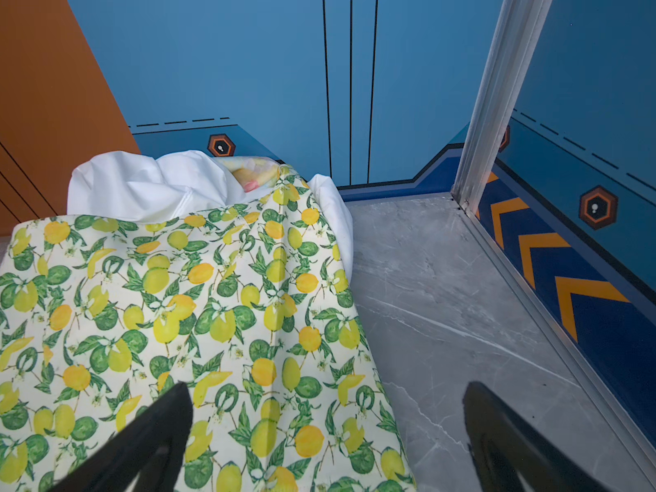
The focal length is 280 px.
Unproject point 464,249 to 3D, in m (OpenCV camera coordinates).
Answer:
(0.210, 0.005, 0.424)

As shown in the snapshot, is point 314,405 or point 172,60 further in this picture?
point 172,60

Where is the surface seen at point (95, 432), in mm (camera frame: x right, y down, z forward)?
(-200, 150, 241)

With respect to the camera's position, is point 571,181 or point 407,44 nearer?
point 571,181

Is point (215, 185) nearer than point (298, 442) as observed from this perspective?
No

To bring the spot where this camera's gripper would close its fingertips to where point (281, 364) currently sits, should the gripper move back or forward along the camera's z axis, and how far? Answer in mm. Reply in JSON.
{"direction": "forward", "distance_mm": 155}

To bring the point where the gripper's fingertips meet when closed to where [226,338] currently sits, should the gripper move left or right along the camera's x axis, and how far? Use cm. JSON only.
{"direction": "left", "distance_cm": 8.9}

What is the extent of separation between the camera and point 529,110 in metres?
0.396

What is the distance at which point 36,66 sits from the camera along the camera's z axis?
1.242 ft

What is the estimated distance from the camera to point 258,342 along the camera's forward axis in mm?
251

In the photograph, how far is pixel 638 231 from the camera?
0.278 meters

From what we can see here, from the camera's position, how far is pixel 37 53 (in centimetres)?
36.9

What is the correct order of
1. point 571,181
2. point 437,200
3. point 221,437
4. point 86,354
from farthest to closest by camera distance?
point 437,200
point 571,181
point 86,354
point 221,437

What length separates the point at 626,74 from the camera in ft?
0.891

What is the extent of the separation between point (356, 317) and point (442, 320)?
0.123 metres

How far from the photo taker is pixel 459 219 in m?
0.474

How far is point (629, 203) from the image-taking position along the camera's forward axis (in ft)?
0.927

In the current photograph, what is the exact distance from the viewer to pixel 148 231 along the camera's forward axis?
30.7cm

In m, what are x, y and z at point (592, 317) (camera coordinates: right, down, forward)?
(0.322, 0.081, 0.337)

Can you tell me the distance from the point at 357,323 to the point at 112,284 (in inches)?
9.21

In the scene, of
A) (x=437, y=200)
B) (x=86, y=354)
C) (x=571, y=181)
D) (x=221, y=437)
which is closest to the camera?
(x=221, y=437)

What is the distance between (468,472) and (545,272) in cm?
29.2

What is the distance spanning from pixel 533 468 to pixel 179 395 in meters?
0.097

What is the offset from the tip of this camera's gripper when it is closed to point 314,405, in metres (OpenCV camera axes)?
(-0.011, 0.085, 0.153)

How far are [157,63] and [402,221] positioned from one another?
436mm

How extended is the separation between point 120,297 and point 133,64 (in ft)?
1.077

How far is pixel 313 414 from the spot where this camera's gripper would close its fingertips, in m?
0.175
